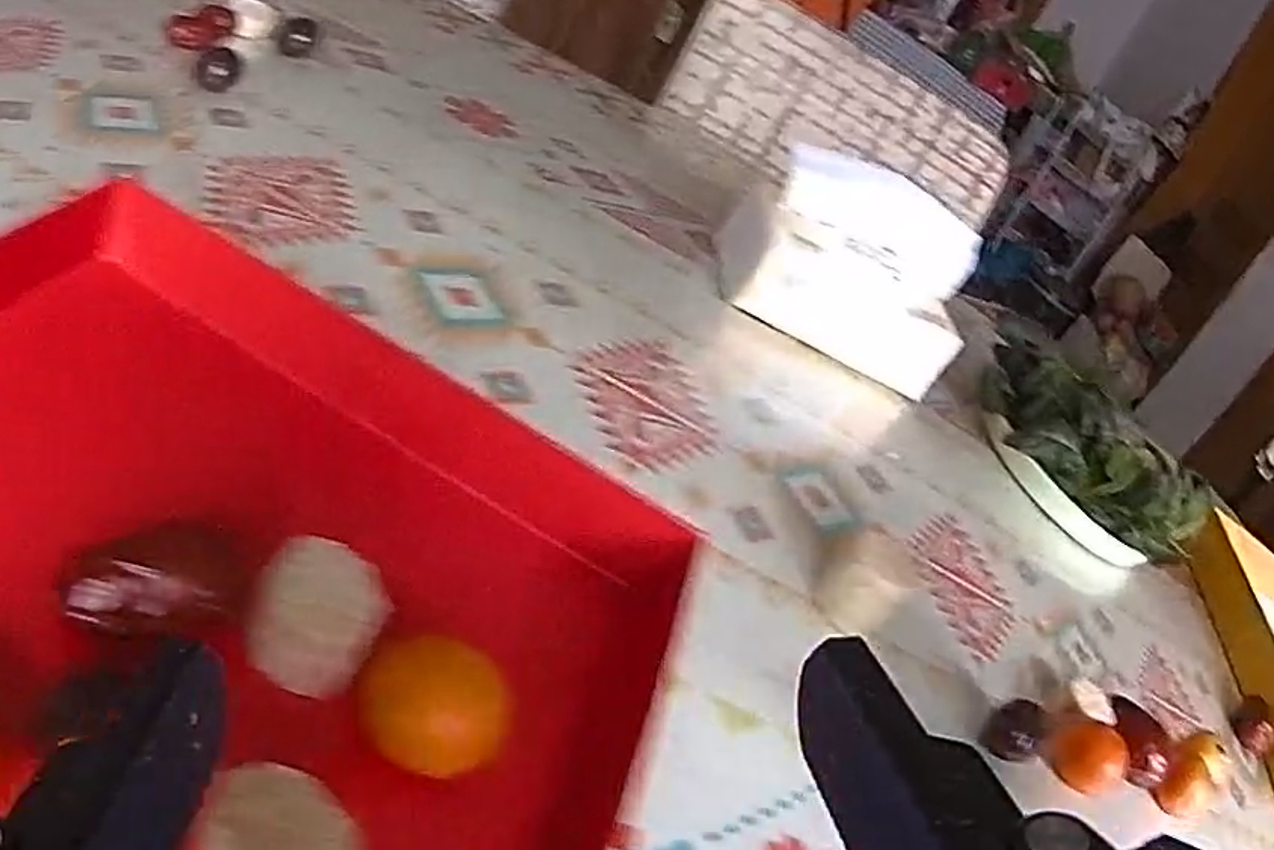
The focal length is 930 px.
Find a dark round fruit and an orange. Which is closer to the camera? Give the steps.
Dark round fruit: at (1016, 728), depth ~ 31.1 cm
Orange: at (429, 693), depth ~ 20.8 cm
Compare the depths: 20.8 < 31.1
Closer to the camera: orange
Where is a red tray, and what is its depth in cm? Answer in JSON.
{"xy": [103, 373], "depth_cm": 27.0}
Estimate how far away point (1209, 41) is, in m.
3.20
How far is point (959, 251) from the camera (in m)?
0.52
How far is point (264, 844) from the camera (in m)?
0.17
